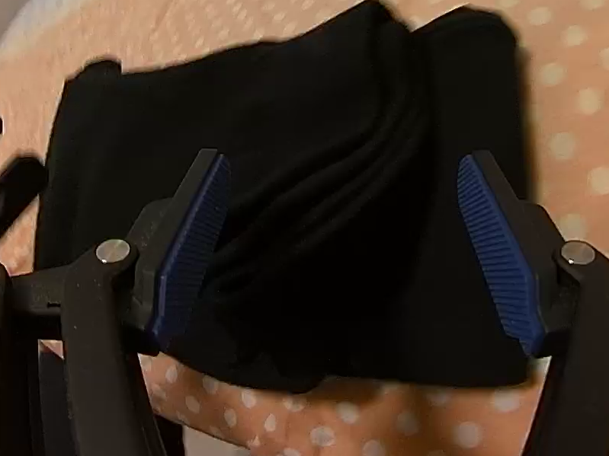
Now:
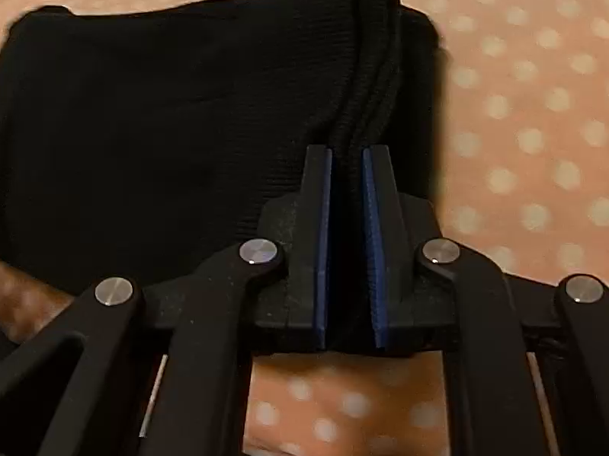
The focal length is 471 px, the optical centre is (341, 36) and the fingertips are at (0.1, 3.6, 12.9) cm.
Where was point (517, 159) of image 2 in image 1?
out of view
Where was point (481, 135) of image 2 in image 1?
[575, 134]
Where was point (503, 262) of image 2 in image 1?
out of view
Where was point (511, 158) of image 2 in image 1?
out of view
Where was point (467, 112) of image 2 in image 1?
[558, 111]
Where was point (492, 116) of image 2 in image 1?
[584, 111]
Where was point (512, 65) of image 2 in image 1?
[597, 53]
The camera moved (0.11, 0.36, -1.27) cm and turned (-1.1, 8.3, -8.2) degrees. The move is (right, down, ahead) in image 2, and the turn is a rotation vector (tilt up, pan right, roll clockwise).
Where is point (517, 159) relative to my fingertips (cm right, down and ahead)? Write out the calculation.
Match in image 1: out of view, so can't triangulate
Depth by eye ≈ 15.6 cm
Right of the camera ≈ 6.3 cm
Down from the camera ≈ 4.4 cm
From the fingertips = (right, down, depth) - fingertips = (6.3, 4.4, 15.6) - (0.1, 3.6, 12.9) = (6.2, 0.8, 2.7) cm
Between the fingers? no
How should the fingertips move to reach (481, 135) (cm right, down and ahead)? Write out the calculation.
Match in image 1: (575, 134)
Lens distortion: too large to triangulate
Depth by eye ≈ 16.8 cm
Right of the camera ≈ 5.2 cm
Down from the camera ≈ 3.7 cm
From the fingertips = (right, down, depth) - fingertips = (5.2, 3.7, 16.8) - (0.1, 3.6, 12.9) = (5.1, 0.1, 3.9) cm
Between the fingers? no
